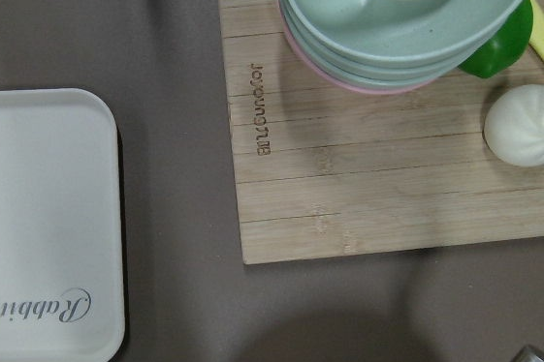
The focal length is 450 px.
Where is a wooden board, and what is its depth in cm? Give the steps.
Location: (360, 160)
Endpoints: (231, 127), (491, 105)
Span in pixels = sqrt((491 - 231)^2 + (127 - 105)^2) = 261 px
Real span ≈ 20.2 cm
Distance = focal length * real span / span in pixels = 450 * 20.2 / 261 = 34.8 cm
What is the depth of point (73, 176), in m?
0.363
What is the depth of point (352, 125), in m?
0.347
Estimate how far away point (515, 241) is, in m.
0.365
